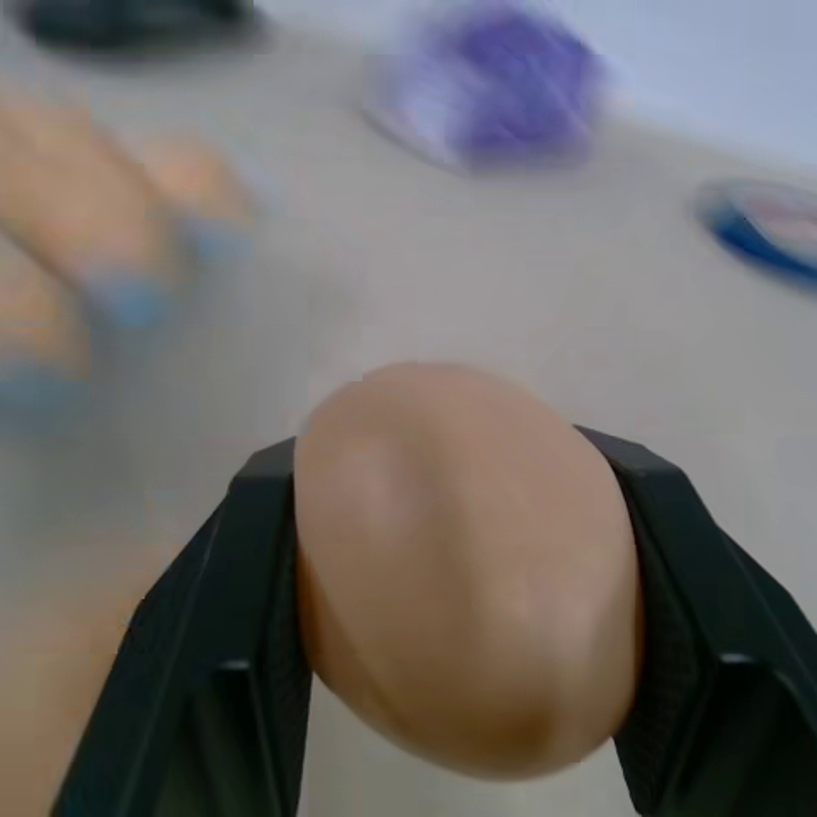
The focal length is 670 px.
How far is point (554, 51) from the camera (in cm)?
42.4
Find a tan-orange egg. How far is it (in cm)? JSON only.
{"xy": [458, 589], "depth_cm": 6.1}
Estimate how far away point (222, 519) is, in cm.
6.8
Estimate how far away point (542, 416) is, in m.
0.076
